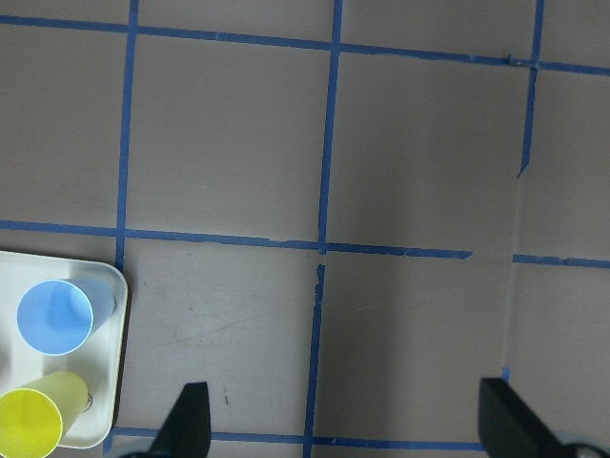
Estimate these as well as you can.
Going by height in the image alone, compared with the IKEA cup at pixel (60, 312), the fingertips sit lower.
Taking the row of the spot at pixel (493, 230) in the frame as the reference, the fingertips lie below it.
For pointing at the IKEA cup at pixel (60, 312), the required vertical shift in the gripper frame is down.
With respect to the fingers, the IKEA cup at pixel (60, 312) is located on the left.
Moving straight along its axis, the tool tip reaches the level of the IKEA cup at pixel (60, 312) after 30.5 centimetres.
